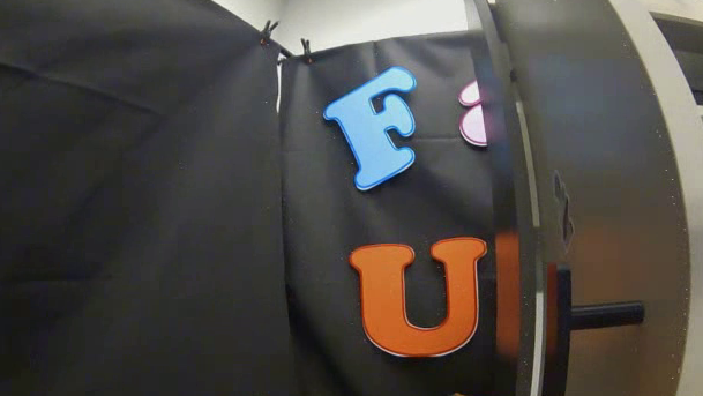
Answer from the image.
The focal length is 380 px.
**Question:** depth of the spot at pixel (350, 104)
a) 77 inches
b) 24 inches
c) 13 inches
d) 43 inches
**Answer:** d)

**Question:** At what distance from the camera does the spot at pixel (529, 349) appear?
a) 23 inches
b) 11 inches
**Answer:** b)

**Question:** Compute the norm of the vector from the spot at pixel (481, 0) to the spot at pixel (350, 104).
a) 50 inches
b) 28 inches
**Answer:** b)

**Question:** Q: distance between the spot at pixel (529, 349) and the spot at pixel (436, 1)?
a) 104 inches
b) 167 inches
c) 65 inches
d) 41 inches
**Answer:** c)

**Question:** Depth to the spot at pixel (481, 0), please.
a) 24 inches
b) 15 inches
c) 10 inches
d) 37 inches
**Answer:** b)

